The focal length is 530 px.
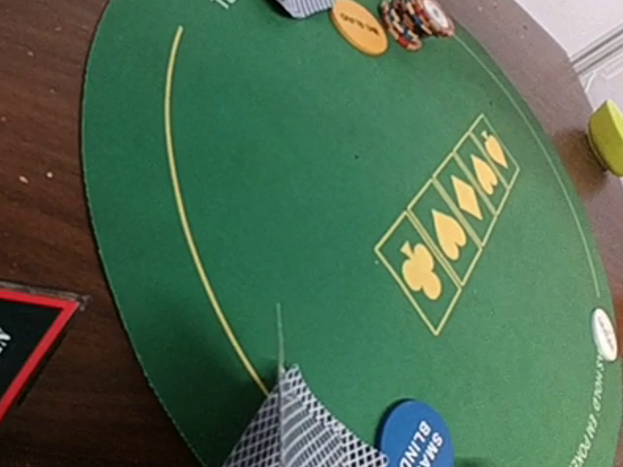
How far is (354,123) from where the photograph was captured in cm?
29.2

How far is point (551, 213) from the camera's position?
0.43 metres

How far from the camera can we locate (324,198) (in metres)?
0.25

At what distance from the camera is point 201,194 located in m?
0.20

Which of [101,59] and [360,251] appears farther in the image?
[360,251]

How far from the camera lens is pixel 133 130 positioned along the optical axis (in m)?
0.20

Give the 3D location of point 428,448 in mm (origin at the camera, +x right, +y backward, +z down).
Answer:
(53, -220, 95)

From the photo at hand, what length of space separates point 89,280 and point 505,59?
0.52 m

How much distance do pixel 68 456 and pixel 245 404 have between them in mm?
65

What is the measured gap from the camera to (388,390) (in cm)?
22.4

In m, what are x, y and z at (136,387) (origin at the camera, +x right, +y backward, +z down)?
(-0.056, -0.158, 0.049)

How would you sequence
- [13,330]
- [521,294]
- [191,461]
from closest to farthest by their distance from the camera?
[13,330] → [191,461] → [521,294]

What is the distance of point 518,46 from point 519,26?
85 mm

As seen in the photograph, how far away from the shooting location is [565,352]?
0.35m

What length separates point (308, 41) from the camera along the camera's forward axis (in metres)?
0.30

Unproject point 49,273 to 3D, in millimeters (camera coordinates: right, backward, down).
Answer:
(-84, -155, 12)

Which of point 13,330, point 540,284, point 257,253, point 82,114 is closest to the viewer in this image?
point 13,330

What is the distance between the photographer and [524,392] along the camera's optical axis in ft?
0.96

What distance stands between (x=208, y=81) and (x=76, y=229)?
100 millimetres

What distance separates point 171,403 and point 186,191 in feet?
0.27

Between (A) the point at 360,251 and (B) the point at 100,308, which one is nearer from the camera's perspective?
(B) the point at 100,308

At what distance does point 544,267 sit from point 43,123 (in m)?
0.35
